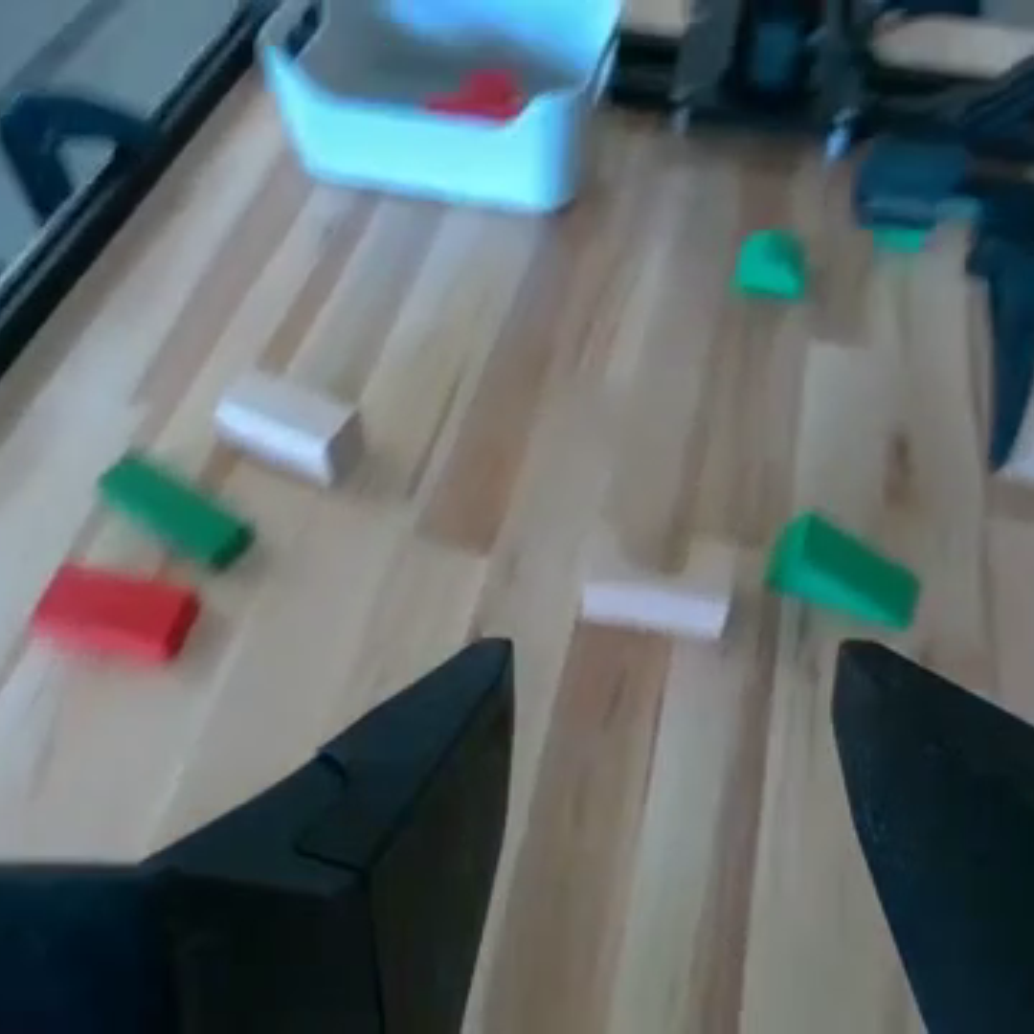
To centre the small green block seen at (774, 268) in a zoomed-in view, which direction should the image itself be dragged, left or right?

left

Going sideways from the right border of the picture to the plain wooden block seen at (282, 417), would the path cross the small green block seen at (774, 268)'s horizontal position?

yes

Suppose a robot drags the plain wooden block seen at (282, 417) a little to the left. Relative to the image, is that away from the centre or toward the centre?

away from the centre

